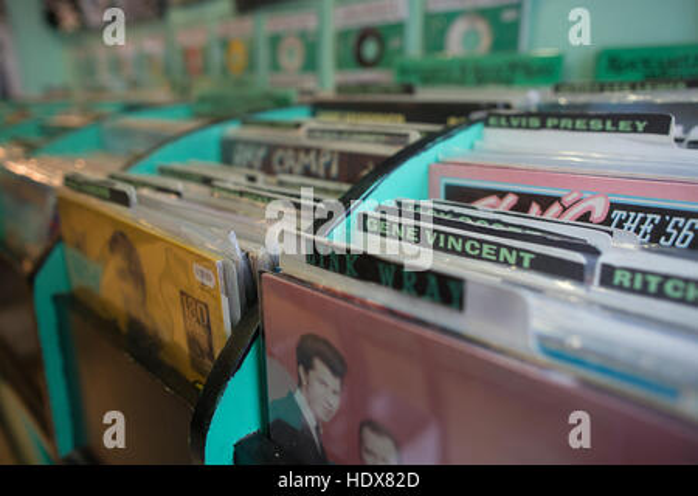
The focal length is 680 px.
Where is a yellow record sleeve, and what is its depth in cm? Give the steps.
Location: (146, 282)
Edges: (59, 200), (219, 351)
Apparent span = √((219 − 59)² + (351 − 200)²) = 220 px
True span ≈ 29.0 cm
Distance = focal length × true span / apparent span = 680 × 29.0 / 220 = 89.6 cm
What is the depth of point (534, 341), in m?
0.592
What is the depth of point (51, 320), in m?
1.141
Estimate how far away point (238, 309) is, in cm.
77.4
